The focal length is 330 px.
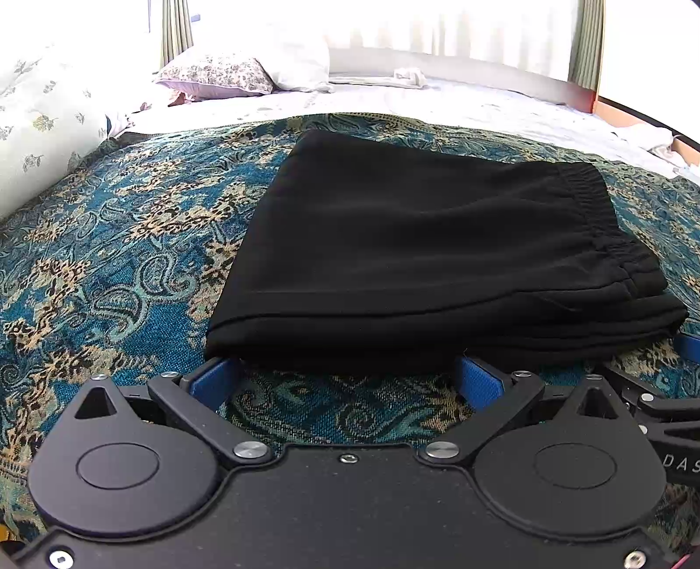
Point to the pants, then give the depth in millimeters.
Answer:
(419, 258), 193 millimeters

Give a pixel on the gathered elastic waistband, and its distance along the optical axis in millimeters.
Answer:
[600, 205], 231 millimeters

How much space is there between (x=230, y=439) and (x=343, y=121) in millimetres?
494

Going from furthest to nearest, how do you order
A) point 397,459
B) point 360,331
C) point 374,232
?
point 374,232
point 360,331
point 397,459

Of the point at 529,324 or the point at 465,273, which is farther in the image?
the point at 465,273

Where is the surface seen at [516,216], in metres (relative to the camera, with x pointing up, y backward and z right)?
(0.045, -0.222, 0.127)

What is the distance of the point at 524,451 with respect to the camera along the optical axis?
2.13 inches

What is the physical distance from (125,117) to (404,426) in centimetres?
106.2

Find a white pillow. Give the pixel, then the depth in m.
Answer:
(297, 65), 0.857 m

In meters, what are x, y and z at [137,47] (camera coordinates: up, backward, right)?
(1.146, -1.074, -1.054)

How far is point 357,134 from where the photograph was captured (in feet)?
1.477

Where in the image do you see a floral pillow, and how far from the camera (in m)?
(218,76), 0.847 m

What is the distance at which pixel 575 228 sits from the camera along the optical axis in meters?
0.220

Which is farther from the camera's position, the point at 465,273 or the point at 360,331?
the point at 465,273

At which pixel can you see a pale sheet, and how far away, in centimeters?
(481, 109), 77.4 centimeters

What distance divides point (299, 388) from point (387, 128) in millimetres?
446

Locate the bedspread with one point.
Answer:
[114, 262]

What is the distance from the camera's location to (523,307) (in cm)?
14.3

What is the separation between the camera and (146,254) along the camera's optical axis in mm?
223

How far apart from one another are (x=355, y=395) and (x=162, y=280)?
149mm

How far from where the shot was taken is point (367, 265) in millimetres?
189

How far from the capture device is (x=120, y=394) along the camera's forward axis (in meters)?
0.072

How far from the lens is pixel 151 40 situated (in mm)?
1079
